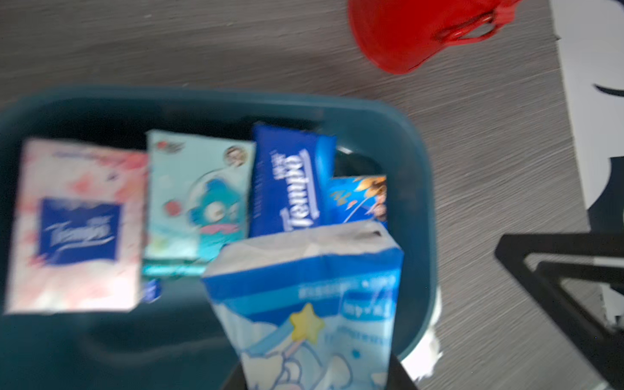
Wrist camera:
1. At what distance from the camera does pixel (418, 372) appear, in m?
Roughly 0.226 metres
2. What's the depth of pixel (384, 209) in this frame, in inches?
Roughly 8.3 inches
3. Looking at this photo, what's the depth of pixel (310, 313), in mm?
Roughly 61 millimetres
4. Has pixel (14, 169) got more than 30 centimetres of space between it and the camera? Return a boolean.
False
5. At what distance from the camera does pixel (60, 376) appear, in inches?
Roughly 5.9 inches
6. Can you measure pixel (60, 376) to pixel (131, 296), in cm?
Roughly 6.6 centimetres
